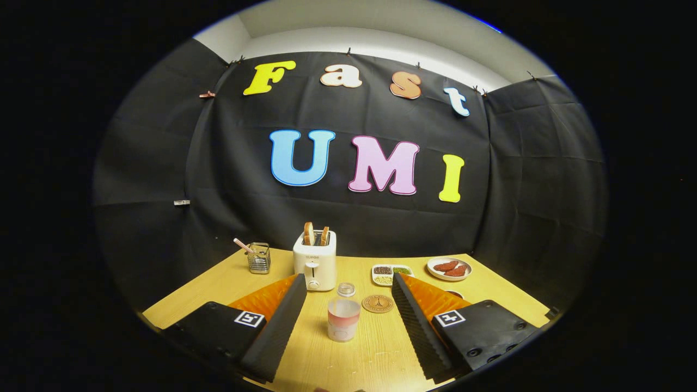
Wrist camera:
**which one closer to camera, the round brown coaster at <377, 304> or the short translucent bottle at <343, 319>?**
The short translucent bottle is nearer.

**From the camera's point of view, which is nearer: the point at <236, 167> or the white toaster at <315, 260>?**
That's the white toaster at <315, 260>.

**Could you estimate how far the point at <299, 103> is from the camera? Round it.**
About 0.74 metres.

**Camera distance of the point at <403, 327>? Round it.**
0.31 metres or so.

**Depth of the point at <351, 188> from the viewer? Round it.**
Roughly 0.81 metres from the viewpoint.

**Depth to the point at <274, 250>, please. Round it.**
Roughly 0.72 metres.

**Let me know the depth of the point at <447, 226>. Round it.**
That's 0.93 metres.

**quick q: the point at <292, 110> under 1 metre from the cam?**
yes

